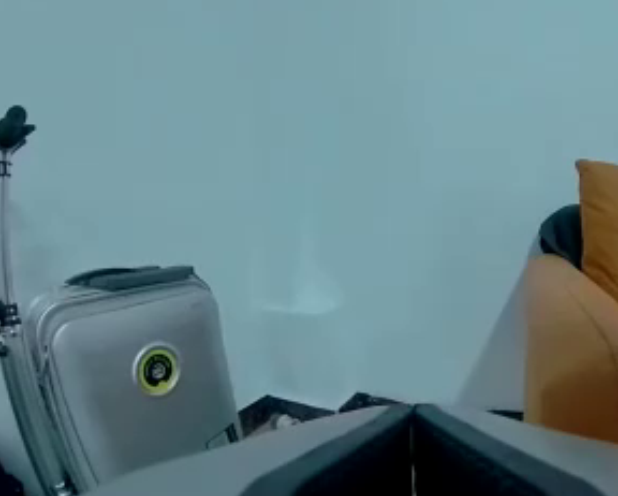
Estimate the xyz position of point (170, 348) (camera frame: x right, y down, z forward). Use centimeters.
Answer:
(-22.9, 16.0, 52.6)

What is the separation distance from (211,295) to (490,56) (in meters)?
0.853

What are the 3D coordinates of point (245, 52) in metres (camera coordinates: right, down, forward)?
(-0.227, -0.611, 0.975)

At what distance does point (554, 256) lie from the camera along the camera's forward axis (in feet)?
1.778

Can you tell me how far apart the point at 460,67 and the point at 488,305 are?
0.637 meters

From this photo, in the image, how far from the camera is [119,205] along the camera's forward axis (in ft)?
2.372

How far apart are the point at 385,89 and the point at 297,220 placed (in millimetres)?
470

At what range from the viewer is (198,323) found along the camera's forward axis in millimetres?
574

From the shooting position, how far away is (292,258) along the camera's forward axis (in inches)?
41.12

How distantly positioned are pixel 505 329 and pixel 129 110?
105.5 cm

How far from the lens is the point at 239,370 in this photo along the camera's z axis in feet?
3.213

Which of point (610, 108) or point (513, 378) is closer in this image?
point (610, 108)

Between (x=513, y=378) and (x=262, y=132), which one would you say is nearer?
(x=513, y=378)

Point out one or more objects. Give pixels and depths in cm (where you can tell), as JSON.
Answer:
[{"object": "silver suitcase", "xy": [116, 376], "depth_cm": 45.1}, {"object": "orange sofa", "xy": [601, 359]}]

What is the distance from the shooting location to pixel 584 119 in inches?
21.73

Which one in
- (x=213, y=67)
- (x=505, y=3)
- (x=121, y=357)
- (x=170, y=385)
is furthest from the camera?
(x=213, y=67)

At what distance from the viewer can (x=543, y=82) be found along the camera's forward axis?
600 millimetres

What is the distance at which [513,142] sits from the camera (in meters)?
0.659
